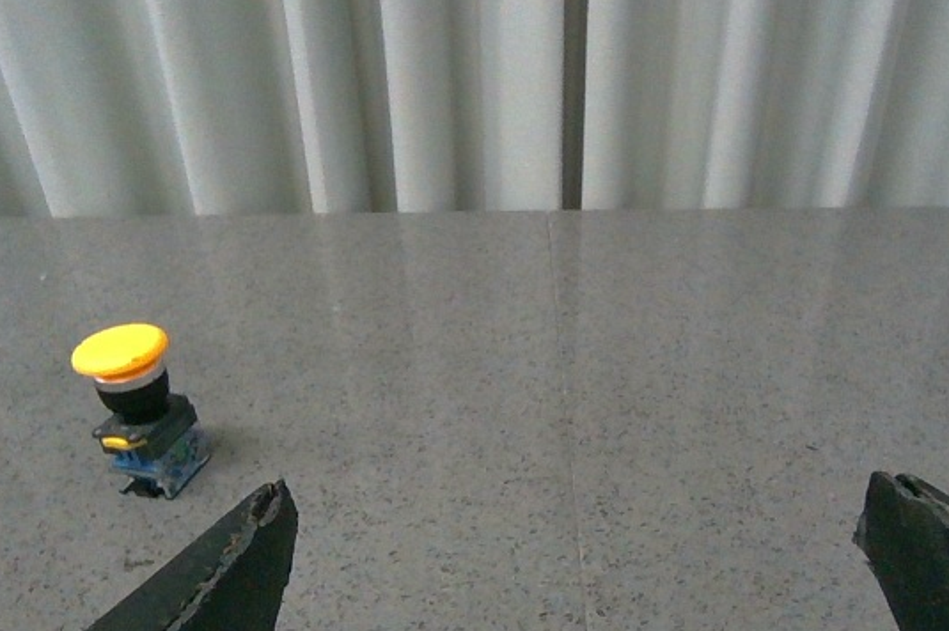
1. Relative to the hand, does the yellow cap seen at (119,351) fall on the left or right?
Left.
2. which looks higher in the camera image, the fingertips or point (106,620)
The fingertips.
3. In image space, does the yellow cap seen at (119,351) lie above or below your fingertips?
Above.
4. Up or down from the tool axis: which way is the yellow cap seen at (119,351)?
Down.
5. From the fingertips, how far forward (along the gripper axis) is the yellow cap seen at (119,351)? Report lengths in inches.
Roughly 7.1 inches.
